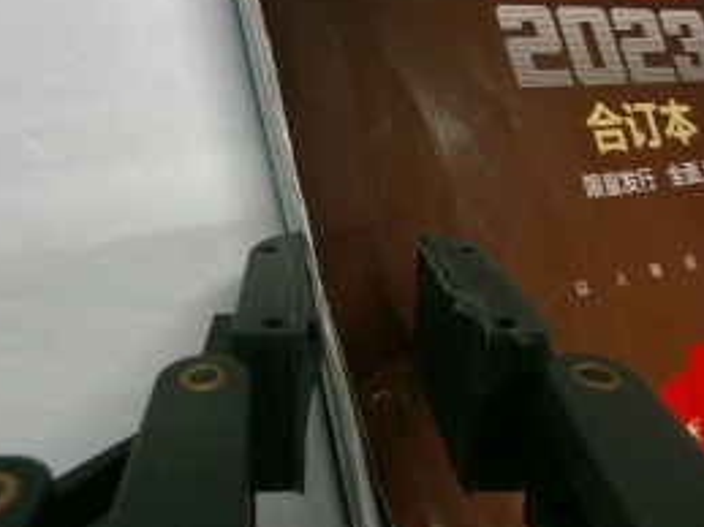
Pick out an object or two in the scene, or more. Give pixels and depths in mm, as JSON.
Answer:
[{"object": "magazine", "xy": [583, 229], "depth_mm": 144}]

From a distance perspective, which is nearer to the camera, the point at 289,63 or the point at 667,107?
the point at 289,63

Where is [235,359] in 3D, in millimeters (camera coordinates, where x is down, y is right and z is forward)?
(12, -14, 71)

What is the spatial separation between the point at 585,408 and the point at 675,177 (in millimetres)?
128

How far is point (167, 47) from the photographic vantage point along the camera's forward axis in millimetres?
117

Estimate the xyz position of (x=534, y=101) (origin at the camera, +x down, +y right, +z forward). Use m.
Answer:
(-0.040, 0.045, 0.147)

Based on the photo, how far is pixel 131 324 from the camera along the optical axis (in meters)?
0.10

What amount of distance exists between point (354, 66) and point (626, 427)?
0.273 feet

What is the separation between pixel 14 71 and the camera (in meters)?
0.10

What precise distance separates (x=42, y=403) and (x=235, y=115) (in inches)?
2.34

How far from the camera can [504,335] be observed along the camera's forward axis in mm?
73

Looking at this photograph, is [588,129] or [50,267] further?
[588,129]

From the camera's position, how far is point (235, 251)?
0.10 m

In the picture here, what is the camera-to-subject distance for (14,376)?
0.10 metres

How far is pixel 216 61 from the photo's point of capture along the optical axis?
106 mm

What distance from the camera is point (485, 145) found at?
5.27 inches

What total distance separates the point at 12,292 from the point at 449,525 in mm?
84

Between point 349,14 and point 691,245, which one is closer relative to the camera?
point 349,14
